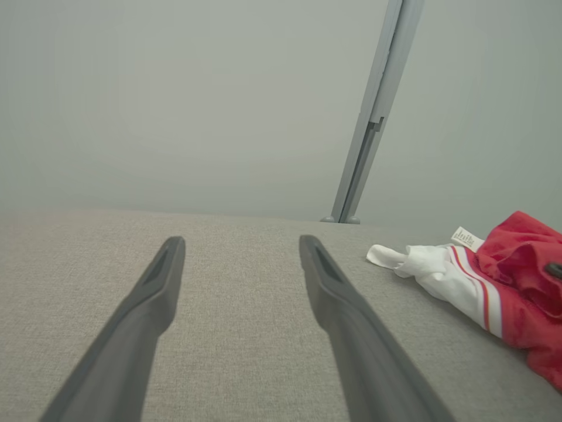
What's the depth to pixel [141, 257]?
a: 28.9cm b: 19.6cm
a
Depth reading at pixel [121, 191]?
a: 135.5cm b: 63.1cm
b
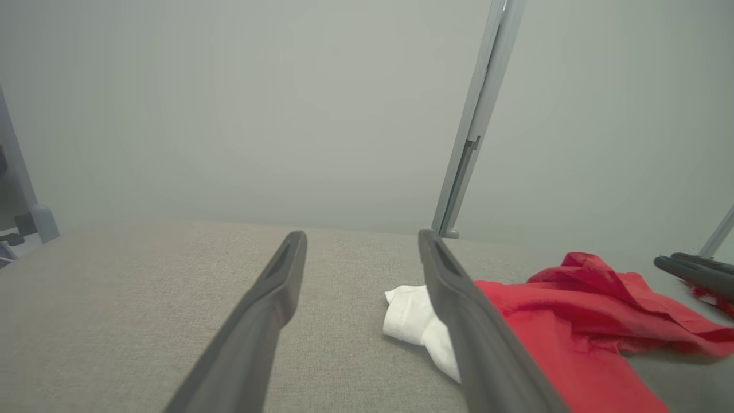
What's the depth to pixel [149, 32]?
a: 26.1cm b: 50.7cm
b
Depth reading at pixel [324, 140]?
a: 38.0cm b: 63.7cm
b
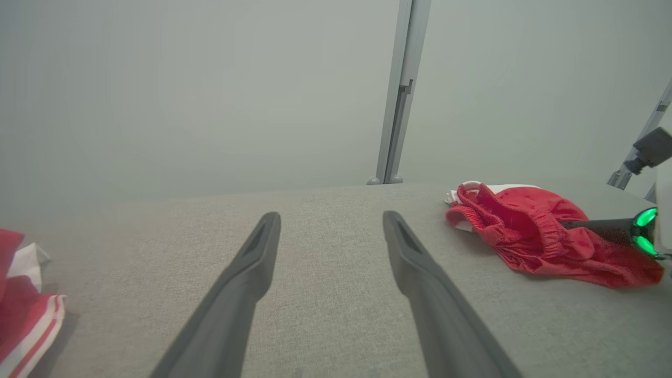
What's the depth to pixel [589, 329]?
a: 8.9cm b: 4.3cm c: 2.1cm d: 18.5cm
d
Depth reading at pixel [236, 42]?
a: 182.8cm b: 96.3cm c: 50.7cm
c
